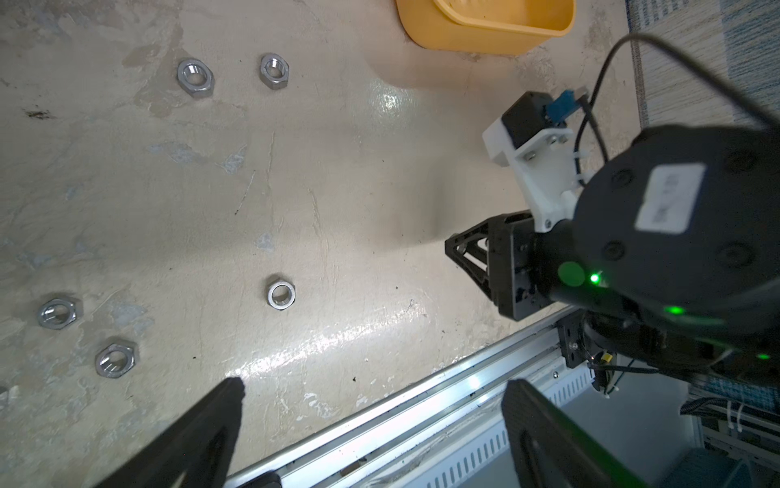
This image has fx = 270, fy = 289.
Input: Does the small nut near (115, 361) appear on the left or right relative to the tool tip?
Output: left
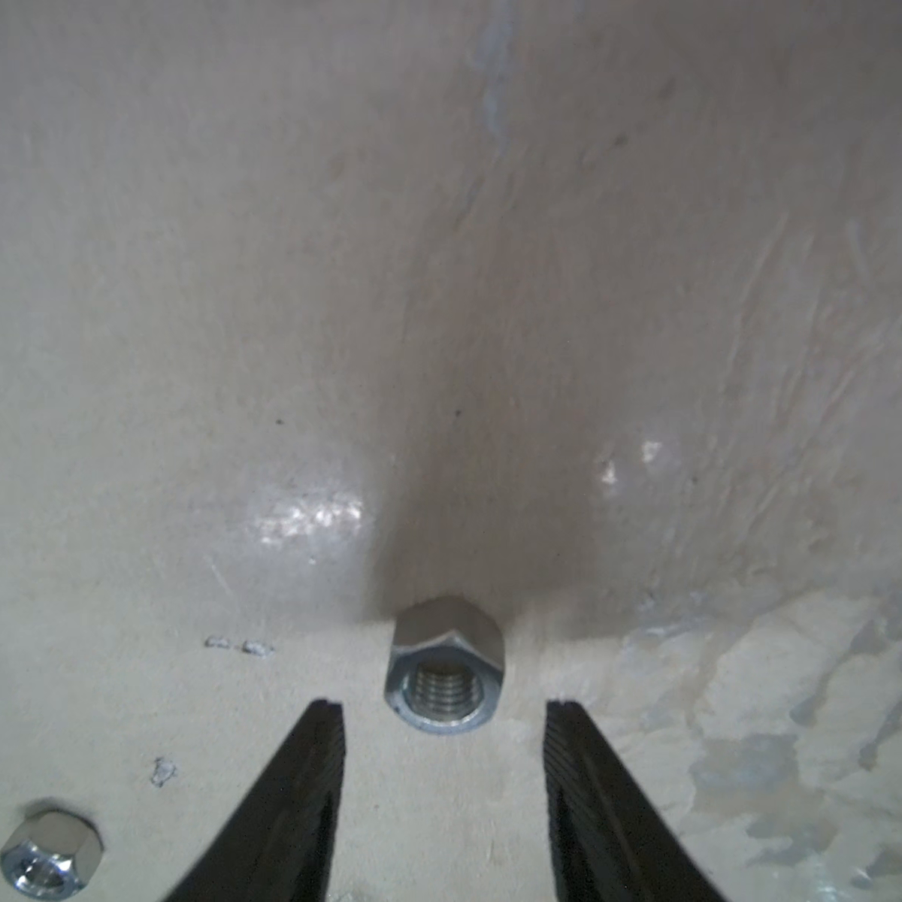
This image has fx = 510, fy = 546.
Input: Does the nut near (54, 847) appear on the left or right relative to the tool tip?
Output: left
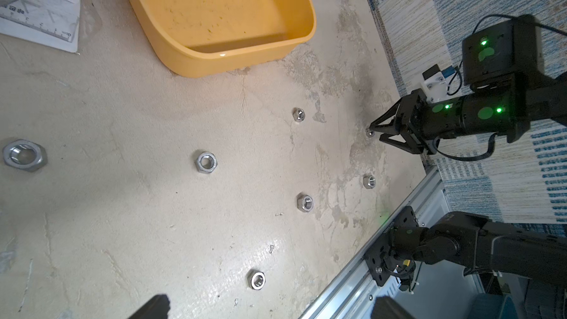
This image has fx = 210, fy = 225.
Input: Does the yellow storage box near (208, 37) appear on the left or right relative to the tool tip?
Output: left
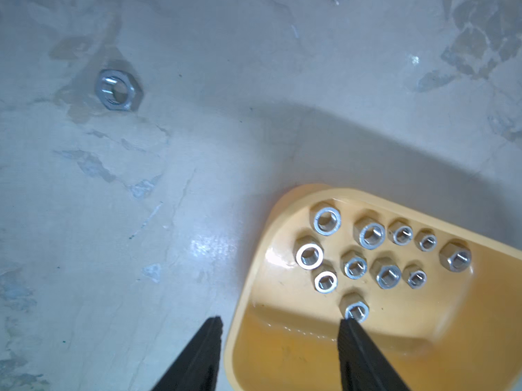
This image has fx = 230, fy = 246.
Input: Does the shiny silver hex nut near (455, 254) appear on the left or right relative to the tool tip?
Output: right
